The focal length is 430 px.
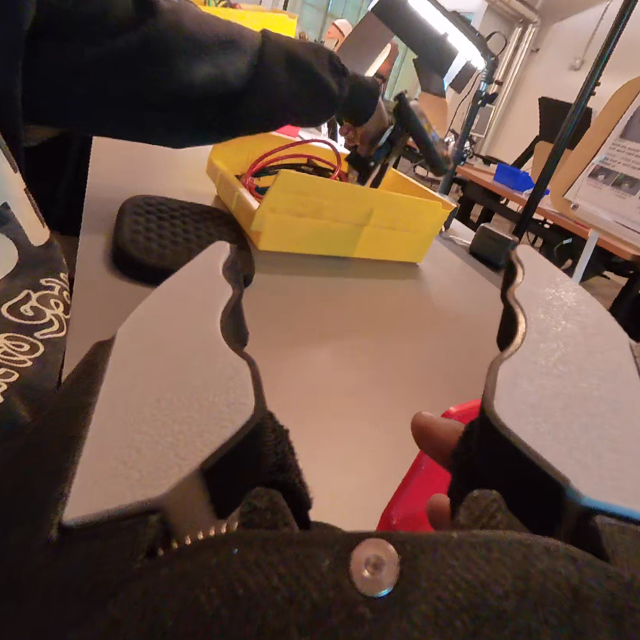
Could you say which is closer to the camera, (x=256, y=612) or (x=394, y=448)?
(x=256, y=612)

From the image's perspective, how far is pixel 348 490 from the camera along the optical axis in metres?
0.267

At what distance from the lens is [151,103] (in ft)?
1.438

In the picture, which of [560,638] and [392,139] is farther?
[392,139]

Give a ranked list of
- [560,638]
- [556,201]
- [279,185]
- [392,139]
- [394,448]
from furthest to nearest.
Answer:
[556,201] → [392,139] → [279,185] → [394,448] → [560,638]

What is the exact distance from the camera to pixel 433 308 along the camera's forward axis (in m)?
0.525

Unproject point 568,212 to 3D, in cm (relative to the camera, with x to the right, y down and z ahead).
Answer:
(38.4, -16.5, 60.6)

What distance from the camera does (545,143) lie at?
6.544 feet

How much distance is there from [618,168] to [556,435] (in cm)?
66.8

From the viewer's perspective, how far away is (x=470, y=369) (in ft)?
1.388

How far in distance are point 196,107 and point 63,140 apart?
738 mm

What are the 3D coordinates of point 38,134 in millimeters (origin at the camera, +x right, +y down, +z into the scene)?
(-607, -411, 991)

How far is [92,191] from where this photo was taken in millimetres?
516

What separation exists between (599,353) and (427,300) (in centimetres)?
46.8

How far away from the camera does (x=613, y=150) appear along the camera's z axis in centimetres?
56.4

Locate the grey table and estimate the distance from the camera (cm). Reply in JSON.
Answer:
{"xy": [360, 340], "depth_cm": 41.1}

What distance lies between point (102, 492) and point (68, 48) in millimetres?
453

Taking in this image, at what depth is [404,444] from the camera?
0.312 m
